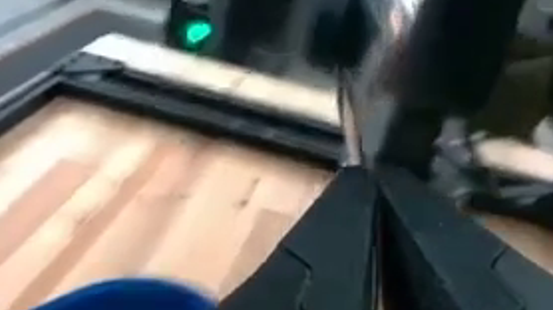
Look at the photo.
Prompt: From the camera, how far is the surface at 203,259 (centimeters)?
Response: Depth: 50.0 centimeters.

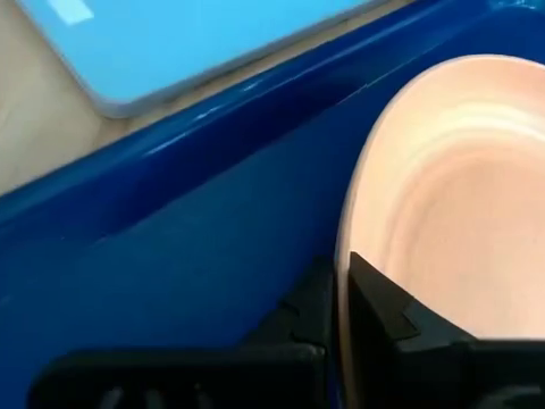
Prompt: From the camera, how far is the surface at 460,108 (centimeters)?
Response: Depth: 15.6 centimeters.

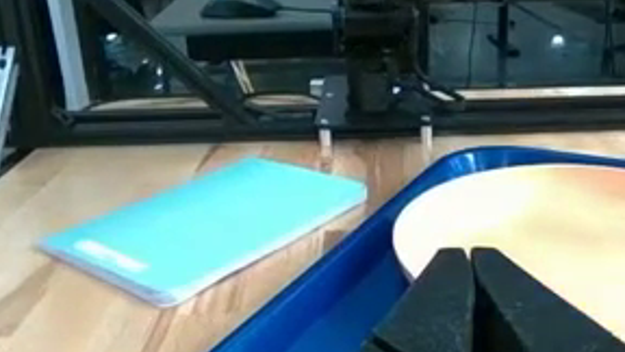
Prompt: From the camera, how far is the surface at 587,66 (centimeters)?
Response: Depth: 348.3 centimeters.

